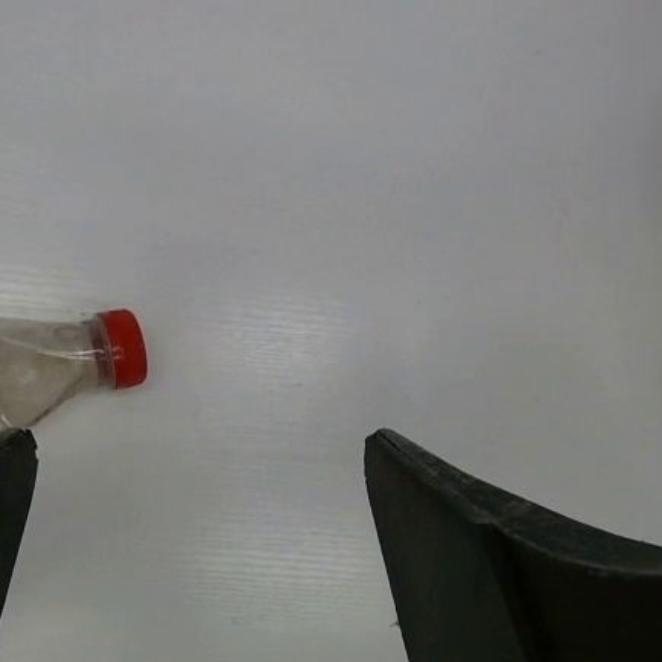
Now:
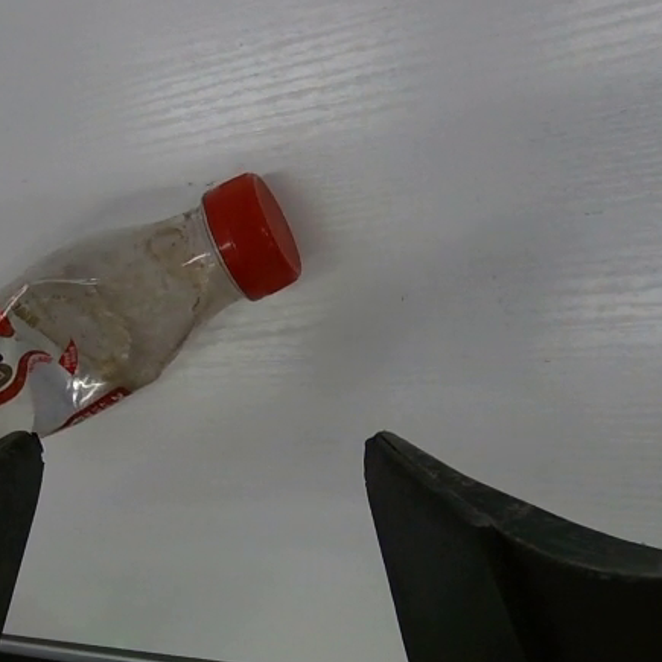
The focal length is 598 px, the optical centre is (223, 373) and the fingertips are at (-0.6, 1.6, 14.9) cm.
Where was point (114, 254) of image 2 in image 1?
[31, 331]
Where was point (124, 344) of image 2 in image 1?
out of view
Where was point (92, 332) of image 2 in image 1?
out of view
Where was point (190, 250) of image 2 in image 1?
[84, 345]
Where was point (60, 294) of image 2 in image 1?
out of view
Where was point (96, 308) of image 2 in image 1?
out of view
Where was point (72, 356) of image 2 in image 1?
out of view
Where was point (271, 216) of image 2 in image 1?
[143, 339]
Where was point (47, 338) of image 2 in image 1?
out of view
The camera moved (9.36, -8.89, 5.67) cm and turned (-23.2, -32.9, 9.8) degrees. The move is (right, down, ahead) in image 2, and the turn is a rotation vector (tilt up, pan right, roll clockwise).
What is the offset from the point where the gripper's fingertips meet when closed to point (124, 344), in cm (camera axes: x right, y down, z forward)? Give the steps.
Same point in image 1: out of view, so can't triangulate
Depth by eye ≈ 22.0 cm
Right of the camera = (x − centre x) × depth ÷ focal length = (124 − 223) × 22.0 ÷ 598 = -3.6 cm
Down from the camera = (y − centre y) × depth ÷ focal length = (344 − 373) × 22.0 ÷ 598 = -1.1 cm
Offset = (right, down, depth) − fingertips = (-3.6, -1.1, 22.0) − (-0.6, 1.6, 14.9) = (-3.0, -2.7, 7.1) cm
Would the fingertips close on that exact spot? no
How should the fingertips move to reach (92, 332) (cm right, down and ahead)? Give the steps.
Same point in image 1: out of view, so can't triangulate
Depth by eye ≈ 21.4 cm
Right of the camera = (x − centre x) × depth ÷ focal length = (92 − 223) × 21.4 ÷ 598 = -4.7 cm
Down from the camera = (y − centre y) × depth ÷ focal length = (332 − 373) × 21.4 ÷ 598 = -1.5 cm
Offset = (right, down, depth) − fingertips = (-4.7, -1.5, 21.4) − (-0.6, 1.6, 14.9) = (-4.1, -3.1, 6.5) cm
Would the fingertips close on that exact spot? no
